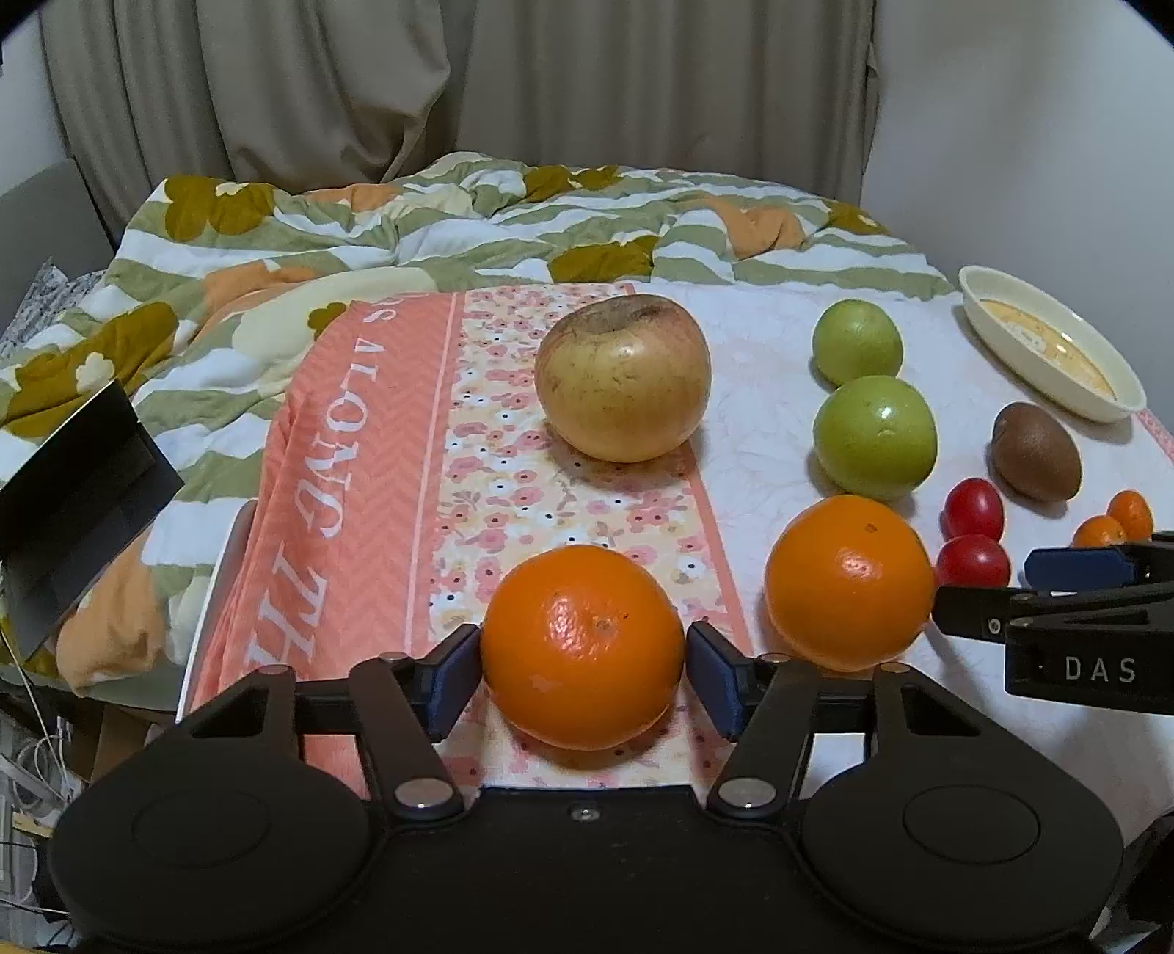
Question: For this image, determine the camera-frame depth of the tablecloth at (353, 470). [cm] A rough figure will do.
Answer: 22 centimeters.

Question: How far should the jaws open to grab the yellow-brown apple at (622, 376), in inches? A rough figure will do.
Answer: 3 inches.

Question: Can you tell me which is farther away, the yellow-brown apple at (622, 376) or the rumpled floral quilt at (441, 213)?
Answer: The rumpled floral quilt.

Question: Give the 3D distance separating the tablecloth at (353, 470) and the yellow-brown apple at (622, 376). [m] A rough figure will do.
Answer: 0.12 meters.

